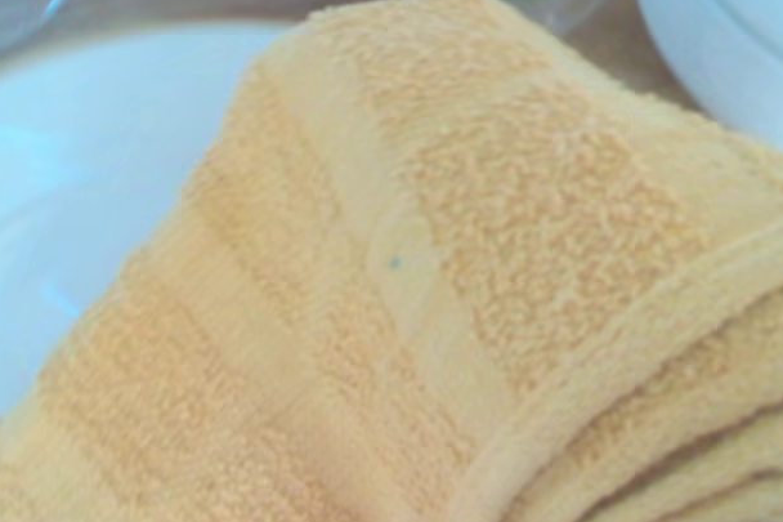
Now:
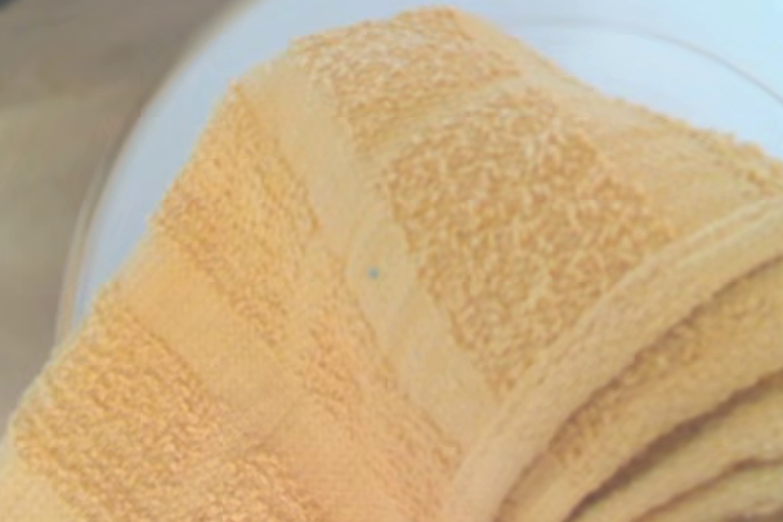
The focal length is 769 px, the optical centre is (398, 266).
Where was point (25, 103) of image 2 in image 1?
out of view
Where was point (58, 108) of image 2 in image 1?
out of view
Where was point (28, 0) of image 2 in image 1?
out of view
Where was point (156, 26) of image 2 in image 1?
out of view
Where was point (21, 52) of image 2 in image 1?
out of view
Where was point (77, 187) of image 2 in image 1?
out of view
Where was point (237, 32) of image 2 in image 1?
out of view
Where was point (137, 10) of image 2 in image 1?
out of view
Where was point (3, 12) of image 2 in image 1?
out of view
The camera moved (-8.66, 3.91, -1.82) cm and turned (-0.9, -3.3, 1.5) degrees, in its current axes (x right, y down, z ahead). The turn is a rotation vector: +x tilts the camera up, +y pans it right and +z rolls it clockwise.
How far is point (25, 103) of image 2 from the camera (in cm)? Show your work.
Same point in image 1: out of view, so can't triangulate
Estimated depth ≈ 25.1 cm
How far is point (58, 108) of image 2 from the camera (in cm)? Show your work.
Same point in image 1: out of view, so can't triangulate
Estimated depth ≈ 25.0 cm
